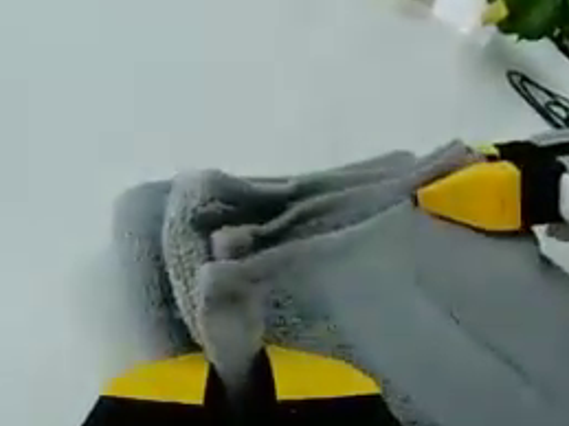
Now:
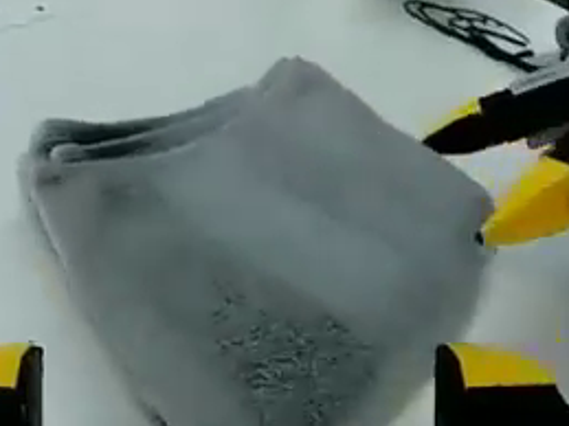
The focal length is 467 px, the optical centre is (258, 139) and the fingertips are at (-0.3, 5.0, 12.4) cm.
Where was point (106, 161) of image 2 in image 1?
[269, 251]
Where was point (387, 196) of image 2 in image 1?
[532, 325]
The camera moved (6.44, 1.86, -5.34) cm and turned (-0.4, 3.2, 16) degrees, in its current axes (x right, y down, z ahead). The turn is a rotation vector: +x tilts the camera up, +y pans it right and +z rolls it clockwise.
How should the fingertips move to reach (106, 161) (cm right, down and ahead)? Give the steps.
Same point in image 1: (269, 251)
Lens distortion: small
With the camera's turn undone = (269, 251) rotated by (0.4, -3.2, -16) degrees = (273, 244)
Parallax in x = 273 - 106 = 167 px
Pixels from centre = 273 - 258 = 15 px
Depth = (focal length · move right - pixels from centre · move ahead) / parallax = (467 · 6.44 - 15 · (-5.34)) / 167 = (3007.48 - (-80.1)) / 167 = 3087.58 / 167 = 18.5 cm
Right of the camera ≈ -6.3 cm
Down from the camera ≈ 0.9 cm
Offset = (right, down, depth) - fingertips = (-6.3, 0.9, 18.5) - (-0.3, 5.0, 12.4) = (-6.0, -4.1, 6.1) cm
Between the fingers? no
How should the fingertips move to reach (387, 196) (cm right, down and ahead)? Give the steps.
Same point in image 1: (532, 325)
Lens distortion: too large to triangulate
Depth ≈ 20.2 cm
Right of the camera ≈ 5.8 cm
Down from the camera ≈ 2.6 cm
Offset = (right, down, depth) - fingertips = (5.8, 2.6, 20.2) - (-0.3, 5.0, 12.4) = (6.1, -2.4, 7.8) cm
Between the fingers? no
